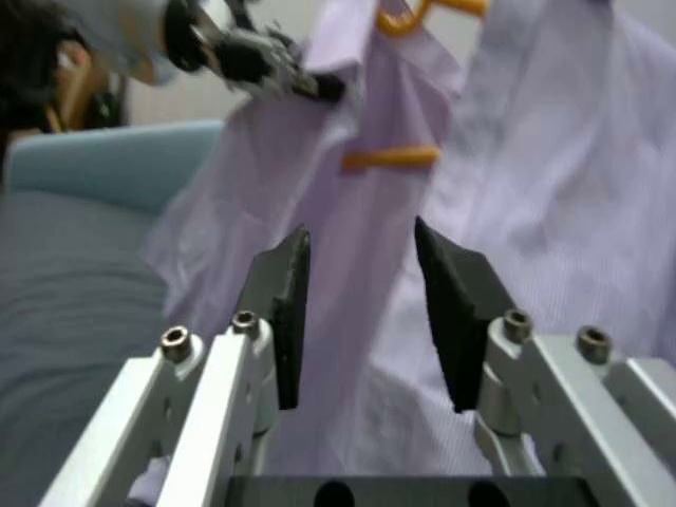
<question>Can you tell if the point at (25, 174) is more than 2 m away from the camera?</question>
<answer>No.</answer>
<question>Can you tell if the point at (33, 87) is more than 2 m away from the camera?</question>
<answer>No.</answer>
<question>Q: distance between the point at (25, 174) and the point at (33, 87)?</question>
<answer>~0.217 m.</answer>
